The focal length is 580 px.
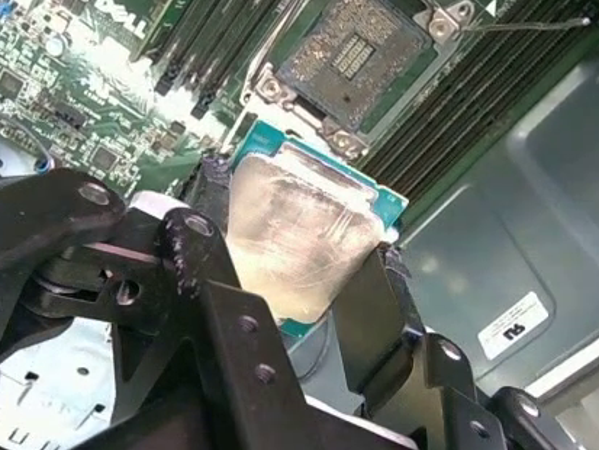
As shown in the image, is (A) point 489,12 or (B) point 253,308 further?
(A) point 489,12

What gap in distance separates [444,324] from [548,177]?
0.08 meters

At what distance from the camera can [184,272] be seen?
0.10 metres

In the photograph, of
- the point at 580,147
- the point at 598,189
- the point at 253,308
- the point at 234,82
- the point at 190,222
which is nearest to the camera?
the point at 253,308

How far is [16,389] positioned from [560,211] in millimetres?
277

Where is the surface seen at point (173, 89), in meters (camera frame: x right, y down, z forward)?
(-0.061, -0.065, 0.280)

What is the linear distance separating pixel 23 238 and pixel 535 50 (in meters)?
0.27

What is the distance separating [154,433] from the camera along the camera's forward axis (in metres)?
0.07

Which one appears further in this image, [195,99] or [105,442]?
[195,99]

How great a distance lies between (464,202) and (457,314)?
0.07 m

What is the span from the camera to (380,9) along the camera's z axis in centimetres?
27.6

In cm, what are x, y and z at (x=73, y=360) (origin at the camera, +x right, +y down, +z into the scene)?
(-11.3, 6.8, 27.7)

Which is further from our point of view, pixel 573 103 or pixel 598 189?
pixel 573 103

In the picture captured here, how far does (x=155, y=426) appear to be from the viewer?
0.07m

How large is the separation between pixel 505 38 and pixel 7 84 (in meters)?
0.25

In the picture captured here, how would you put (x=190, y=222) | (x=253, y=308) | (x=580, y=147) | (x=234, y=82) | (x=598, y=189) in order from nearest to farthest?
1. (x=253, y=308)
2. (x=190, y=222)
3. (x=598, y=189)
4. (x=580, y=147)
5. (x=234, y=82)

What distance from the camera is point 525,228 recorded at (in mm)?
265

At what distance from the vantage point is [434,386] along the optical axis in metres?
0.10

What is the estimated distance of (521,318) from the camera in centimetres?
23.7

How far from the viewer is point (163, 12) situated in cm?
24.2

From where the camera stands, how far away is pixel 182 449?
6.7cm

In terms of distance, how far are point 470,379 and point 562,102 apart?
0.747 feet

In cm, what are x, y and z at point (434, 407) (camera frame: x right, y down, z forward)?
(2.3, 3.1, 9.8)
